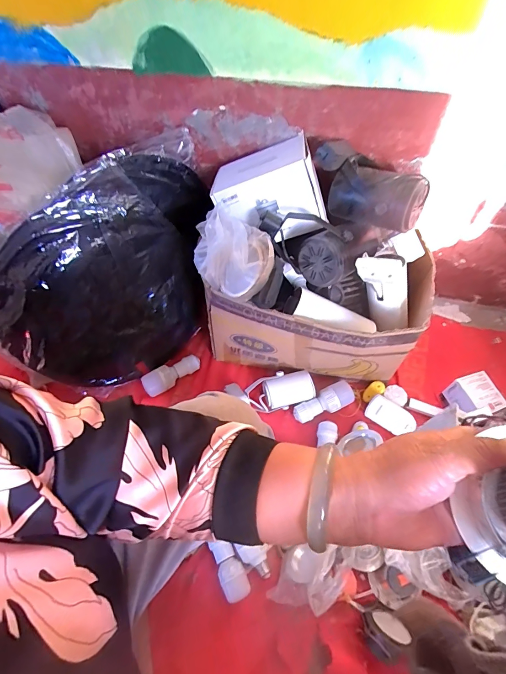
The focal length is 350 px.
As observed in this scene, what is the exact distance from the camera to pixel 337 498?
0.781 ft

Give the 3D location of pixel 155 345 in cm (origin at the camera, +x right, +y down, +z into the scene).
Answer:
(-24.4, 2.1, 88.0)

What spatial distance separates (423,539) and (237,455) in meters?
0.14

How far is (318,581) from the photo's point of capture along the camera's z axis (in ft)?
1.91

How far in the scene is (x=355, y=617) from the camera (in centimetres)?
63.1

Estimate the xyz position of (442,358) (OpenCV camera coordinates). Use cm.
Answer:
(50.1, 5.6, 93.0)

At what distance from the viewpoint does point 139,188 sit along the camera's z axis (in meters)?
0.73

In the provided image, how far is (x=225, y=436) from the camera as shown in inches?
11.06

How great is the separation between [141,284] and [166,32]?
0.46 meters

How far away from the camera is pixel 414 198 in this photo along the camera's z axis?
620 millimetres

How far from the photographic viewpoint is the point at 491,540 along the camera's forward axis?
0.22m

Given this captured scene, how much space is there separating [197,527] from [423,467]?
170mm

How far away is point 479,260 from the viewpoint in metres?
0.86

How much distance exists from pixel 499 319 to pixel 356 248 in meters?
0.55

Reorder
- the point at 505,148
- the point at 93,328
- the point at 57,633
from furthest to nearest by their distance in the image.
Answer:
the point at 93,328 → the point at 505,148 → the point at 57,633

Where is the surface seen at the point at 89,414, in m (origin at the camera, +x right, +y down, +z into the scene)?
(-0.125, 0.059, 0.268)

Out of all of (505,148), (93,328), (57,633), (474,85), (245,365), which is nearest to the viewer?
(57,633)

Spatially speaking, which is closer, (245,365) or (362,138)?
(362,138)

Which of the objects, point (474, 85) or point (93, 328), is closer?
point (474, 85)

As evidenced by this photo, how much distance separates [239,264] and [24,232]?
1.341 feet

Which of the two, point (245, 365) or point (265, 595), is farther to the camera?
point (245, 365)

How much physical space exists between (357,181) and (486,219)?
0.33 meters

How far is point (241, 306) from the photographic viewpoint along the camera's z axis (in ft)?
2.26
